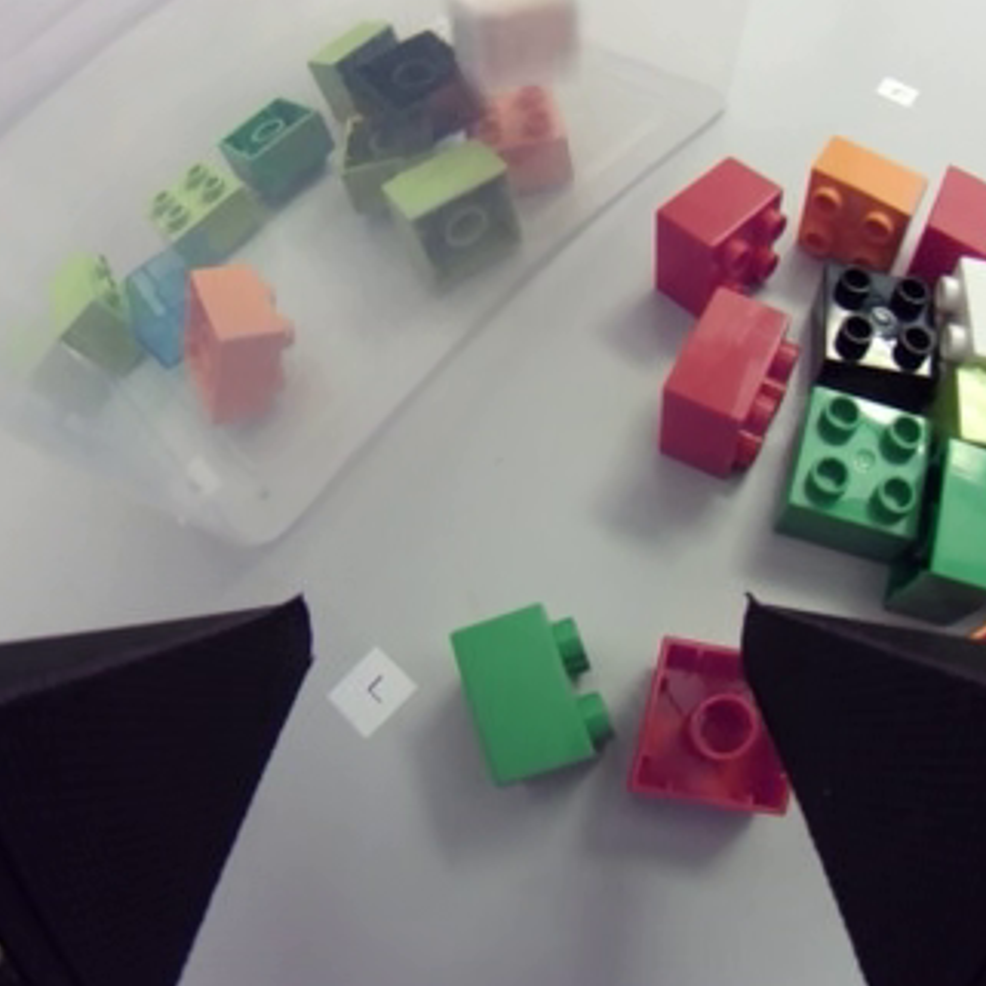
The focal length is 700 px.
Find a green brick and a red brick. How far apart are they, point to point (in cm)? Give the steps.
Green brick: at (529, 692), depth ~ 12.3 cm
Red brick: at (708, 729), depth ~ 12.7 cm
Offset in the image plane ~ 3.7 cm
Depth offset = 12.7 - 12.3 = 0.4 cm
Distance = sqrt(offset in the image plane**2 + depth offset**2) = sqrt(3.7**2 + 0.4**2) = 3.7 cm
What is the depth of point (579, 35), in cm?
13.9
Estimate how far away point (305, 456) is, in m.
0.16
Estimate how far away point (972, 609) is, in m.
0.13
